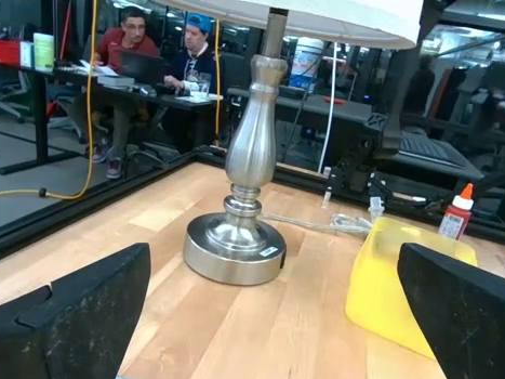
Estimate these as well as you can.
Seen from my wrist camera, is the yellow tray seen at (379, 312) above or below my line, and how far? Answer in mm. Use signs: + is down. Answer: 179
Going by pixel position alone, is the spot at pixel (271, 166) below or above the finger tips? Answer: above
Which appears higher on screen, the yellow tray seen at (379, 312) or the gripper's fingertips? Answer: the gripper's fingertips
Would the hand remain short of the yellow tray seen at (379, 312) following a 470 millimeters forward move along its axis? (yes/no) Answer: no
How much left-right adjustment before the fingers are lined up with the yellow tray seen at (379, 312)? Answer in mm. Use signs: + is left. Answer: -127
